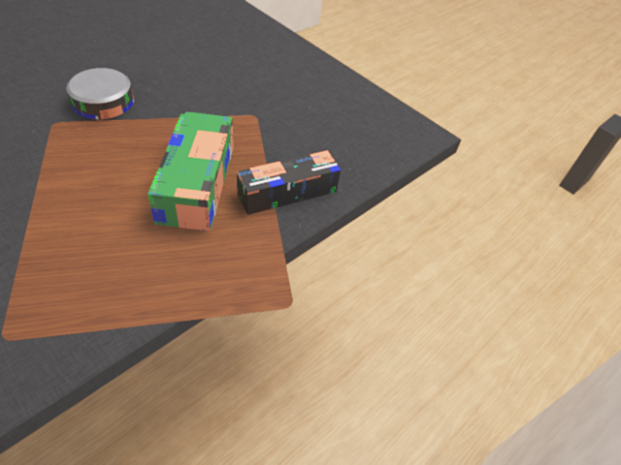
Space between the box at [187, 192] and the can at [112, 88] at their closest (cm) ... 11
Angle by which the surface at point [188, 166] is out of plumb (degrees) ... 90
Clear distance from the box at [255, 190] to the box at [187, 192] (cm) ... 2
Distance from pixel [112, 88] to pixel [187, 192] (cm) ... 25
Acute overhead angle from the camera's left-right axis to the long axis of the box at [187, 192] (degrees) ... 86
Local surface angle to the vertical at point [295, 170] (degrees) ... 90
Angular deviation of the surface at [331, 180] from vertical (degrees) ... 0
